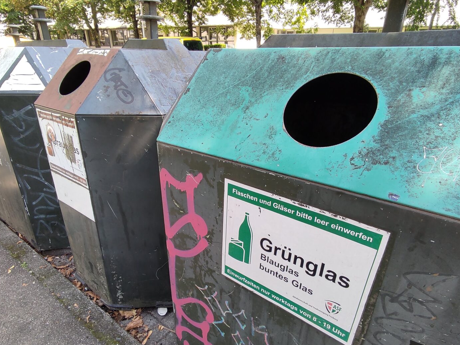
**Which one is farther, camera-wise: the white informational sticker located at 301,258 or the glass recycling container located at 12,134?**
the glass recycling container

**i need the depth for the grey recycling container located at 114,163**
172.3 cm

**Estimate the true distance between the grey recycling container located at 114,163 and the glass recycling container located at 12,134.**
104.6 cm

